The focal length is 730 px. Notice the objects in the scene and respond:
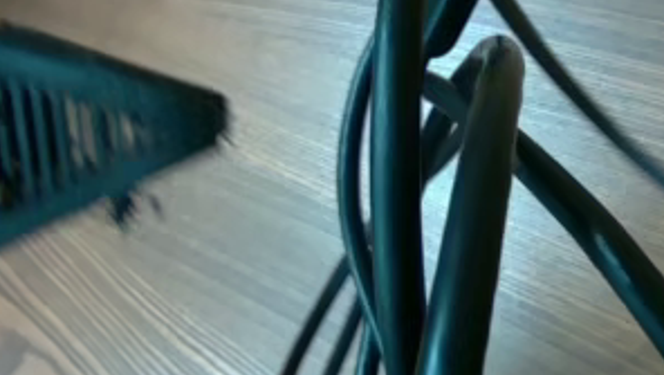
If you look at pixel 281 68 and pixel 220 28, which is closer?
pixel 281 68

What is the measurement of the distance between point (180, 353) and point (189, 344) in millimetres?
10

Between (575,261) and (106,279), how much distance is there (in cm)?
40.2

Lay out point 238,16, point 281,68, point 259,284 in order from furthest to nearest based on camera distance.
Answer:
point 238,16, point 281,68, point 259,284

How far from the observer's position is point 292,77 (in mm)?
556

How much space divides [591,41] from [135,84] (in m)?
0.294

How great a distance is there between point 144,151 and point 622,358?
270 millimetres

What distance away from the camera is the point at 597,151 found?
0.399m

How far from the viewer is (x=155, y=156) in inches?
8.69

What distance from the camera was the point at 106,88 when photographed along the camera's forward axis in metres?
0.214

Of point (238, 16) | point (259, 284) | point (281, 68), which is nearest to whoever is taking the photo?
point (259, 284)

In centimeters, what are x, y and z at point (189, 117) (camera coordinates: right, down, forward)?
(-4.1, -2.0, 22.3)

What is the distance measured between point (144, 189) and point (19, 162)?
421 mm

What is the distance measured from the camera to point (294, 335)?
49.7 centimetres

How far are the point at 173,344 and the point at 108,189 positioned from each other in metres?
0.371

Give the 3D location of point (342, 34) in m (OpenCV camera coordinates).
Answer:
(0.009, -0.111, 0.537)

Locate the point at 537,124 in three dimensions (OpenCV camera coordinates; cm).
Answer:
(12.3, -3.8, 42.5)

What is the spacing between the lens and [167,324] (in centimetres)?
57.4

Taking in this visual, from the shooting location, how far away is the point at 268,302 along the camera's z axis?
51.8 centimetres

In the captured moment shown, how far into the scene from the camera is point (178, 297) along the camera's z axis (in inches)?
22.61

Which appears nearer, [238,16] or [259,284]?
[259,284]

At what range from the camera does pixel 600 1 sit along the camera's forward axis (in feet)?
1.375
